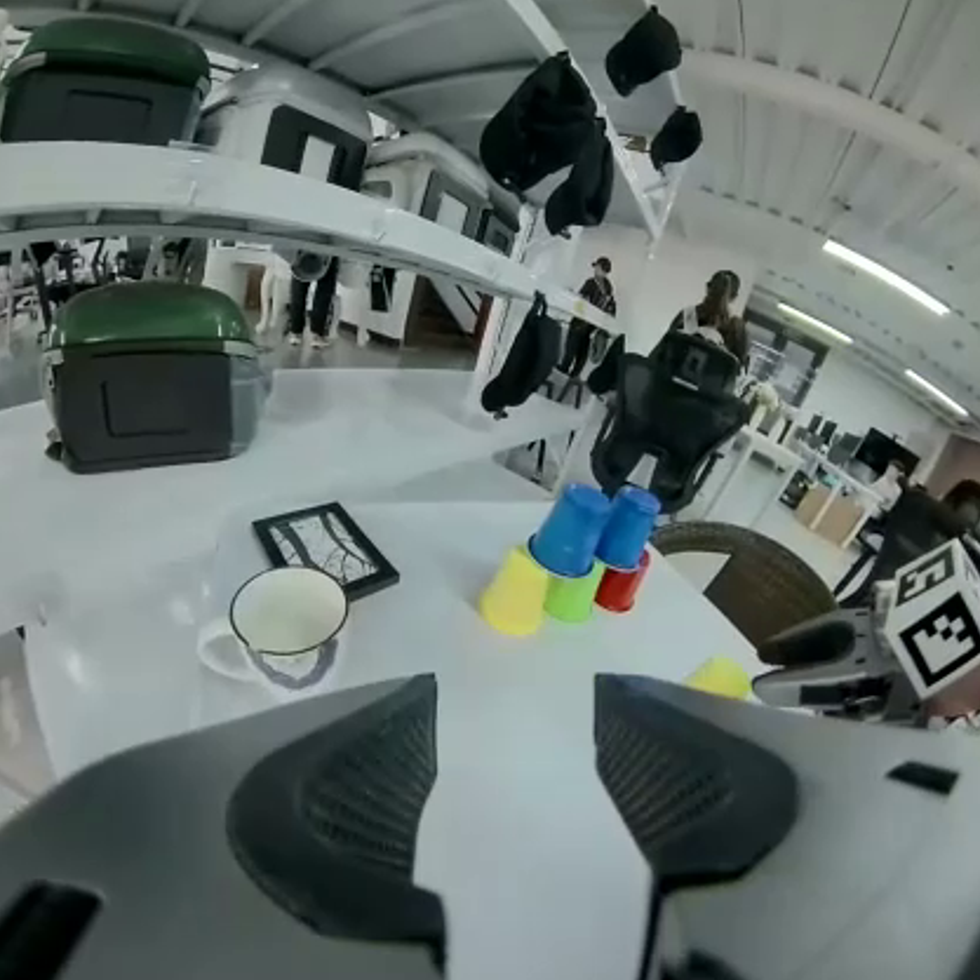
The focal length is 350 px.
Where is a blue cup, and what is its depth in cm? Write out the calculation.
Pixel: (560, 546)
Edge pixels: (549, 571), (600, 492)
Span in the image = √((600 - 549)² + (571 - 492)²) = 94 px
Real span ≈ 9.2 cm
Distance = focal length × real span / span in the image = 350 × 9.2 / 94 = 34.3 cm
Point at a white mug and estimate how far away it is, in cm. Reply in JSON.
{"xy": [278, 635], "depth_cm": 21.0}
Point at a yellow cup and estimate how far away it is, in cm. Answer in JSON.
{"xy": [513, 598], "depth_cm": 35.1}
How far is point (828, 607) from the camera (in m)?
0.62
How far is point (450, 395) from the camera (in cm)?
111.0
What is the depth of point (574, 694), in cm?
31.9
